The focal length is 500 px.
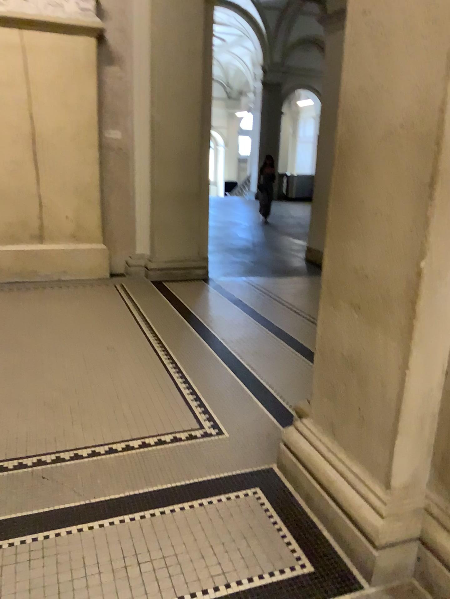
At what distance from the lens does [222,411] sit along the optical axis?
2.80 m

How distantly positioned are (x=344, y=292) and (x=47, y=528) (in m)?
1.42

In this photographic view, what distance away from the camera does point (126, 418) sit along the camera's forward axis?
269 cm

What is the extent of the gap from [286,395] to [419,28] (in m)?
2.06

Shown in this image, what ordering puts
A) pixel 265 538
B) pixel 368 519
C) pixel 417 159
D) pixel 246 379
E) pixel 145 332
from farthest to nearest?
pixel 145 332
pixel 246 379
pixel 265 538
pixel 368 519
pixel 417 159

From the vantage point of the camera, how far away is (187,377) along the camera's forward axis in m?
3.22

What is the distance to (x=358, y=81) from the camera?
1.72 meters

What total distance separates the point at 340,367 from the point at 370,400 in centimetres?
21

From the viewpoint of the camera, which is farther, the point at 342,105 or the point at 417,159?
the point at 342,105

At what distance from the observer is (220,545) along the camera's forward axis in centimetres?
182

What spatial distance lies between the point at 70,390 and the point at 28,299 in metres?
2.11

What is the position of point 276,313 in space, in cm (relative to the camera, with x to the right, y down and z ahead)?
(46, 14, 452)

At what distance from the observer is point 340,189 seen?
1.84 m

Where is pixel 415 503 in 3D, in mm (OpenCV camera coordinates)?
(654, 712, 1730)

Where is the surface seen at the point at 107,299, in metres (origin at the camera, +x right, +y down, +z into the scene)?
(-1.14, 0.02, 4.81)

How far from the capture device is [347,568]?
1744 millimetres

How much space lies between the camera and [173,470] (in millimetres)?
2262

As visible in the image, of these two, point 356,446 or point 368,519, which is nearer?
point 368,519

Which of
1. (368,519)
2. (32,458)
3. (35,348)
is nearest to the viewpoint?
(368,519)

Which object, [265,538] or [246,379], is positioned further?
[246,379]

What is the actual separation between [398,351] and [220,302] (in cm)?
334

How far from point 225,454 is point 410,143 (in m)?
1.61

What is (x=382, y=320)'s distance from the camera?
1693 millimetres
